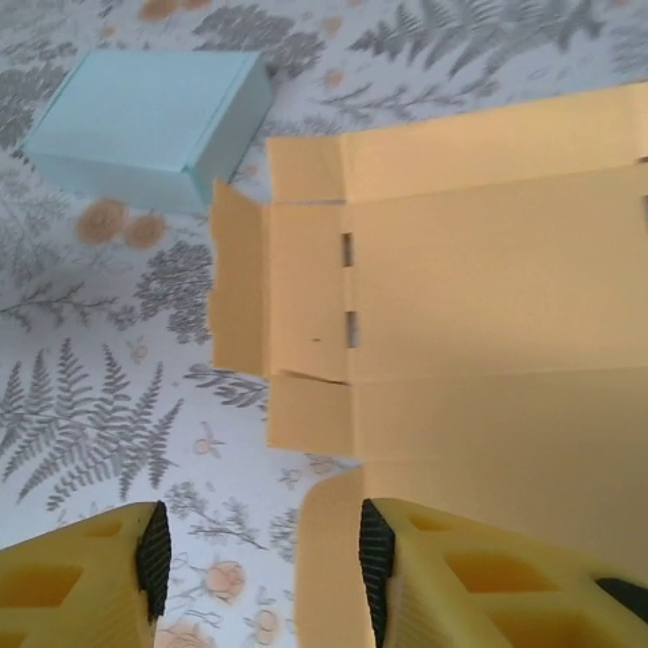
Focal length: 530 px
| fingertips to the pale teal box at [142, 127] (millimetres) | 305 |
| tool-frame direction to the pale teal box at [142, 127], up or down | up |
